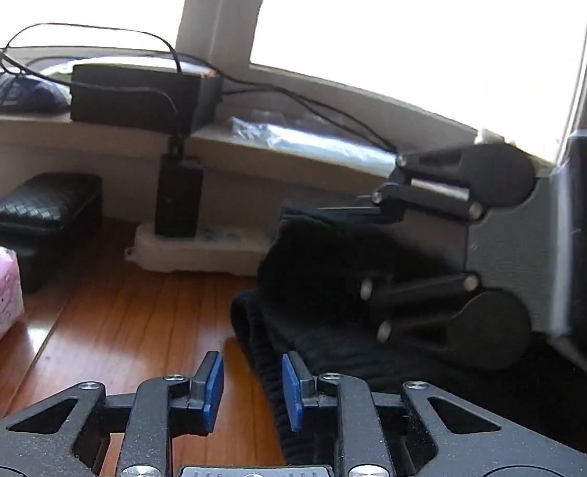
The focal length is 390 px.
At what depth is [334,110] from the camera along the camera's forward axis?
17.38 inches

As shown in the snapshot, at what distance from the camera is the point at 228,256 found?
1.100 feet

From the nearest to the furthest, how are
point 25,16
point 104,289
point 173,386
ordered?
1. point 173,386
2. point 104,289
3. point 25,16

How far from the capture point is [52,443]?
5.8 cm

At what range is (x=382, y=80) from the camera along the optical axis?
18.45 inches

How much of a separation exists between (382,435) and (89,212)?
1.052ft

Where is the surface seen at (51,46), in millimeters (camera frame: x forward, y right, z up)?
(397, -311, 265)

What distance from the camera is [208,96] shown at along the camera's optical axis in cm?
34.4

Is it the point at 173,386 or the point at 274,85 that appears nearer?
the point at 173,386

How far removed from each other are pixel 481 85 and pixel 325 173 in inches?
12.97

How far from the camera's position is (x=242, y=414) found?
0.679 feet

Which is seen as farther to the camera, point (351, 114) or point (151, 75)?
point (351, 114)

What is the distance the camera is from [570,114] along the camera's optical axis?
0.52 metres

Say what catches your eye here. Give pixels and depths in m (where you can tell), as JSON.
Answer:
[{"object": "black garment", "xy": [329, 317]}, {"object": "wood floor", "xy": [121, 327], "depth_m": 0.245}]

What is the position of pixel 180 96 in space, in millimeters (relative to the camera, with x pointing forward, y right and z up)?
(301, -92, 120)

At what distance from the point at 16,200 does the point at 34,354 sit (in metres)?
0.14

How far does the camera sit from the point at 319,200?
0.38 metres

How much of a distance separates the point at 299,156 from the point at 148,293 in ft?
0.57
